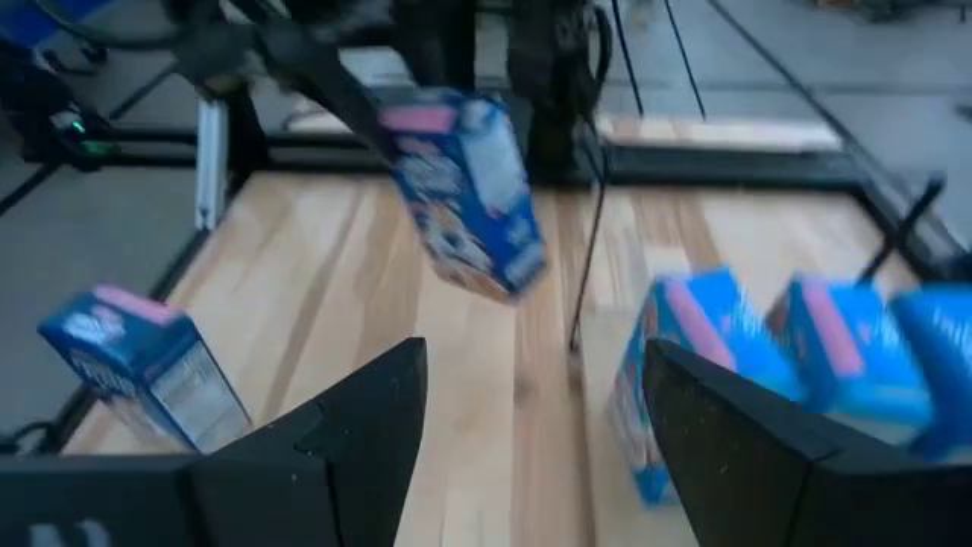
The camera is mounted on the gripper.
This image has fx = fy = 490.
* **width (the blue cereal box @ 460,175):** 3.1 inches.
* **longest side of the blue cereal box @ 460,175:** 5.4 inches.
